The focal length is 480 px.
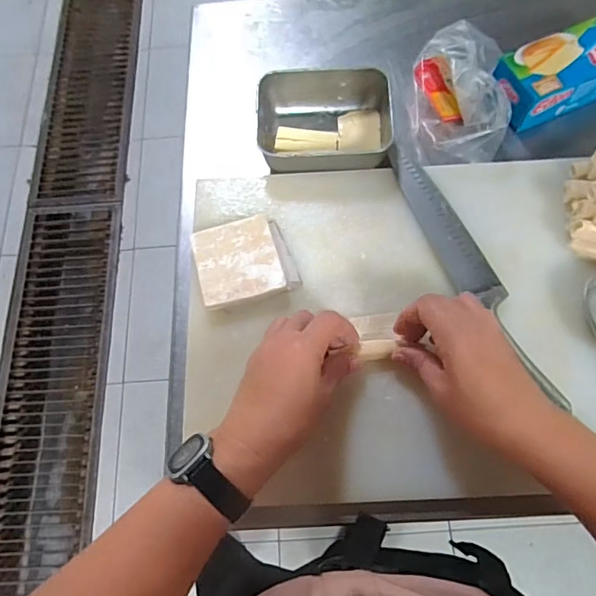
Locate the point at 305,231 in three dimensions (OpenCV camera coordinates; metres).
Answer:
(0.007, -0.065, 0.468)

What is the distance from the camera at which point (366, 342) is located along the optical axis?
16.27 inches

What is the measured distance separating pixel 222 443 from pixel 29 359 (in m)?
1.370

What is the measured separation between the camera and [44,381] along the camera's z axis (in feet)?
4.928

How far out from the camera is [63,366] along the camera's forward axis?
1.519 metres

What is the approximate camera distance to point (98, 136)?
6.302ft

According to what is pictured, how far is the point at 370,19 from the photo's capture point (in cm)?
59.2

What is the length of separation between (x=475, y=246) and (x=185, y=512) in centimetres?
33.0

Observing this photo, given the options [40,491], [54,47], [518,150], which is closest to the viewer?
[518,150]

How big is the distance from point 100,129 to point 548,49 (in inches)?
72.27

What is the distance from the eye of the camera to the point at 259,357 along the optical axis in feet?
1.166

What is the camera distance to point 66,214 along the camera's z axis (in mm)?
1654

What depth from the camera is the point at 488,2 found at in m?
0.600

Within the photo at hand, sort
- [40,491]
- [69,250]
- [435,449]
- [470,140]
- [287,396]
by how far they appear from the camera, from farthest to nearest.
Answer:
[69,250], [40,491], [470,140], [435,449], [287,396]

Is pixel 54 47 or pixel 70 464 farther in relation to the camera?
pixel 54 47

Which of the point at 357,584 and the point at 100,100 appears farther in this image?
the point at 100,100

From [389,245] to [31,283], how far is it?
1402 millimetres

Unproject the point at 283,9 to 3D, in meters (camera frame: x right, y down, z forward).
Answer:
(-0.019, -0.362, 0.608)

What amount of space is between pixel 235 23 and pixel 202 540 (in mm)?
580

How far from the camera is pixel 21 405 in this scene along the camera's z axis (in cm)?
140.4

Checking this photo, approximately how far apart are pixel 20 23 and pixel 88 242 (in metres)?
0.950

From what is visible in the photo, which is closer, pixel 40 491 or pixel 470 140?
pixel 470 140

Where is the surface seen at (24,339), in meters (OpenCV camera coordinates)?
(-0.822, 0.125, 1.456)
